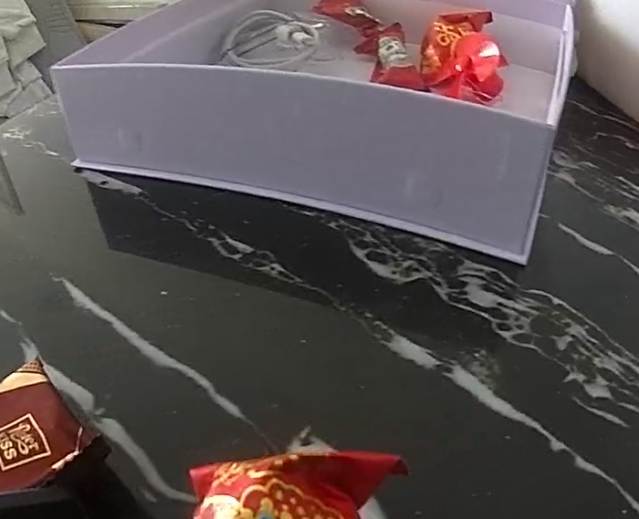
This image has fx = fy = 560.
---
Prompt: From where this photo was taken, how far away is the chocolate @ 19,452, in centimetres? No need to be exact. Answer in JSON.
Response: {"answer_cm": 12}

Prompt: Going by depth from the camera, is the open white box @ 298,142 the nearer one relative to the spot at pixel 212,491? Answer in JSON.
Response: {"answer": false}

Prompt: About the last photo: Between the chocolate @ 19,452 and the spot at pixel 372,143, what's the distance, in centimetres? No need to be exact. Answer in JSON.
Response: {"answer_cm": 15}

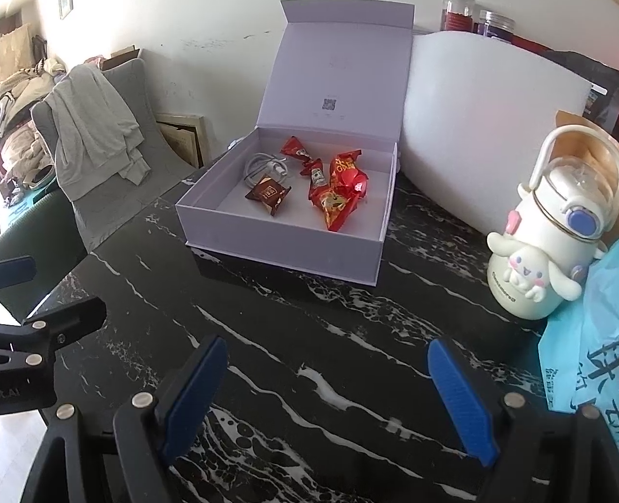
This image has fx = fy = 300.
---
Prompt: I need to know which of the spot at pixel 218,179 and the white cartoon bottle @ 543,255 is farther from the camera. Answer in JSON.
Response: {"answer": "spot at pixel 218,179"}

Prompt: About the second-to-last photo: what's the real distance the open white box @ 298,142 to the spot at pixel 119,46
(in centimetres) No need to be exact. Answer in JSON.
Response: {"answer_cm": 14}

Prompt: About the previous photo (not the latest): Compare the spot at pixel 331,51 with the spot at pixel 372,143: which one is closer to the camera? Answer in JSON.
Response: {"answer": "spot at pixel 372,143"}

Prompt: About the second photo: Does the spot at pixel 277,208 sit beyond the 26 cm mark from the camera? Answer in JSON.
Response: {"answer": true}

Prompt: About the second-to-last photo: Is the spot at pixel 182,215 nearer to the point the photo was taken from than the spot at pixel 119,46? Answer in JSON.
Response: {"answer": true}

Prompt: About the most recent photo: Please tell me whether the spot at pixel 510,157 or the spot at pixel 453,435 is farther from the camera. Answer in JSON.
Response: {"answer": "spot at pixel 510,157"}

